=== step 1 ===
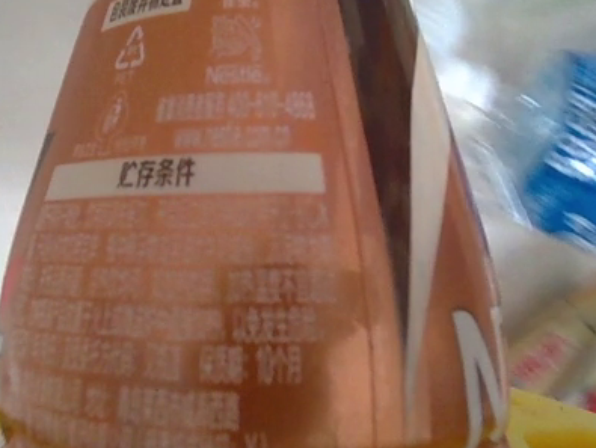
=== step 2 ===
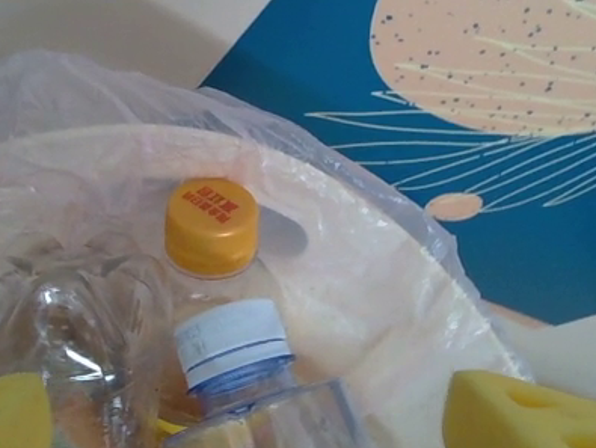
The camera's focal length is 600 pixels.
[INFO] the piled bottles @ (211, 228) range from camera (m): 0.185
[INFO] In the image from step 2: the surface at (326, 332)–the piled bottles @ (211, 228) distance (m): 0.100
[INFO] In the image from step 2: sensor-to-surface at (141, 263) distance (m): 0.181
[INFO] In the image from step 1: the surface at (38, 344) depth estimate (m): 0.060
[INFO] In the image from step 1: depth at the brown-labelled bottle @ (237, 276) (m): 0.056
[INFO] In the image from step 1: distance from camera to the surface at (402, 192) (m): 0.063
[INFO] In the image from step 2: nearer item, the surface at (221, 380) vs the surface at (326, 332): surface at (221, 380)
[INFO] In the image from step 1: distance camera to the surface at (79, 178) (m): 0.063
